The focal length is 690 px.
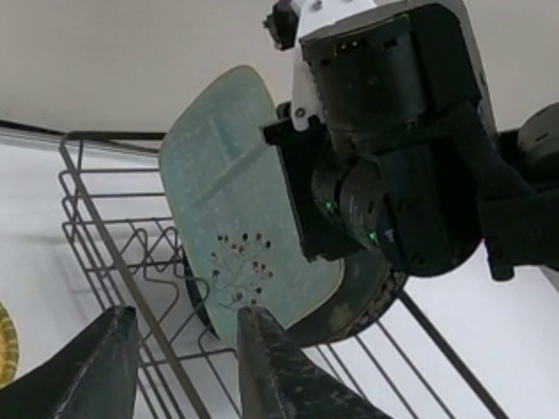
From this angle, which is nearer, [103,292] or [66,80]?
[103,292]

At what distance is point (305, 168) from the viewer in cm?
40.3

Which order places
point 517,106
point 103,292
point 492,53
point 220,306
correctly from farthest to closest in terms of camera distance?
point 517,106 > point 492,53 > point 103,292 > point 220,306

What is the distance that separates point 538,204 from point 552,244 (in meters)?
0.019

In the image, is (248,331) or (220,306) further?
(220,306)

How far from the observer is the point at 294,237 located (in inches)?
19.58

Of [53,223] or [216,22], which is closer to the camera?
[53,223]

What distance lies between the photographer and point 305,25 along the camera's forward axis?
0.379 metres

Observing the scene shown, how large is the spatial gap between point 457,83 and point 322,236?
14.9 centimetres

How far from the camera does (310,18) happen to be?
381mm

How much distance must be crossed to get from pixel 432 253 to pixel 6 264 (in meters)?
0.411

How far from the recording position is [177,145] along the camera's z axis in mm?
586

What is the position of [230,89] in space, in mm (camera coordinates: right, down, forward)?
(-39, -94, 545)

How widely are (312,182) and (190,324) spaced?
28.3cm

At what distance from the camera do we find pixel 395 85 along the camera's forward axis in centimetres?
29.4

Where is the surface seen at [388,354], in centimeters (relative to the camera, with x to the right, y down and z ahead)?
(11.1, 15.0, 72.1)

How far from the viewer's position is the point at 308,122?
0.397 meters

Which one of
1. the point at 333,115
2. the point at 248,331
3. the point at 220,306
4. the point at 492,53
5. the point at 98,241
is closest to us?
the point at 248,331

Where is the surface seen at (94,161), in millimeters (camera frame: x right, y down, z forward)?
(-207, -53, 760)

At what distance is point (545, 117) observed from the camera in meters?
0.323

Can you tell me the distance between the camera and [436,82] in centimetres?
29.3

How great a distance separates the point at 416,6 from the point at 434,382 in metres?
0.511

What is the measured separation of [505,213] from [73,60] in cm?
56.9
